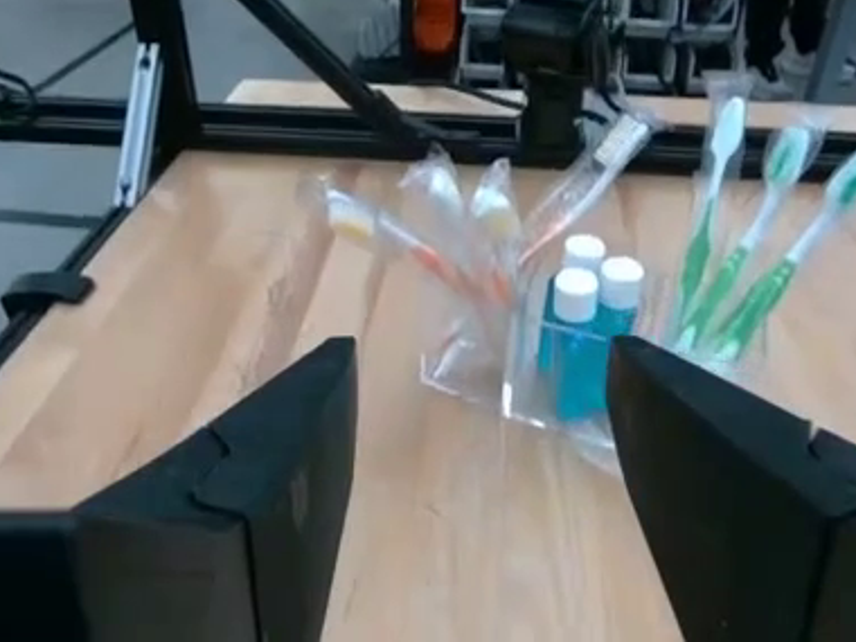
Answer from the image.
How far is the toothbrush at column 785, row 167 from the end effector fingertips?
320 millimeters
